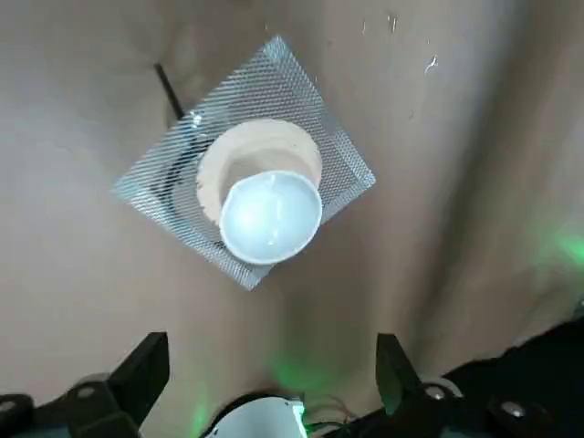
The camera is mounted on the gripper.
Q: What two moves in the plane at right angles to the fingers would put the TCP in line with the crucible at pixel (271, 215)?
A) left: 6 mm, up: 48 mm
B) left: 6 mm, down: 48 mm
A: A)
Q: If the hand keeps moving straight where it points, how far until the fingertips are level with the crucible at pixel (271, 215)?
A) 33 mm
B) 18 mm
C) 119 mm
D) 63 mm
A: D)
